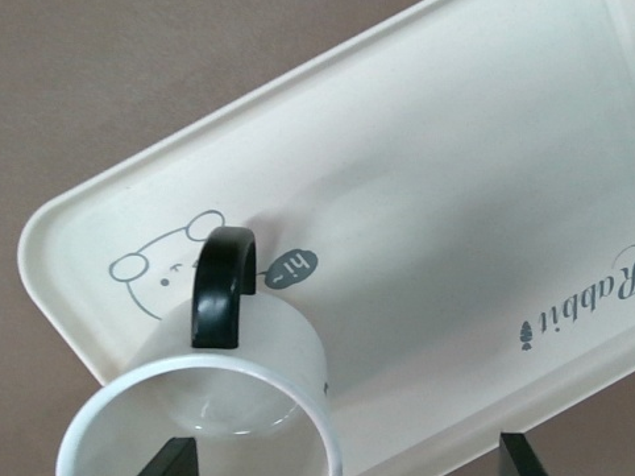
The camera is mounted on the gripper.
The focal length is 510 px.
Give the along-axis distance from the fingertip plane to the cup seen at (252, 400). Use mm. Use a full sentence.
To be level with the cup seen at (252, 400), the gripper must still advance 97 millimetres.
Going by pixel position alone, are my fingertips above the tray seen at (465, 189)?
No.
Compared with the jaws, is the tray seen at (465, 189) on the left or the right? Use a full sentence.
The lateral correction needed for the tray seen at (465, 189) is to the right.
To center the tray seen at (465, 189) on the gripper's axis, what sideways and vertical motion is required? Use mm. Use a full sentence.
In the tool frame, pointing the fingers straight at the tray seen at (465, 189) calls for a shift of 50 millimetres to the right and 86 millimetres up.
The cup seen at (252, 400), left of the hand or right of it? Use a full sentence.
For alignment with the cup seen at (252, 400), the direction of travel is left.
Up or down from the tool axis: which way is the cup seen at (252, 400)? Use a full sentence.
In gripper coordinates, the vertical direction toward the cup seen at (252, 400) is down.
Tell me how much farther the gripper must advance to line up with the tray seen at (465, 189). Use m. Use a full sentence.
Counting only the direction the gripper points, the tray seen at (465, 189) is ahead of the jaw tips by 0.095 metres.
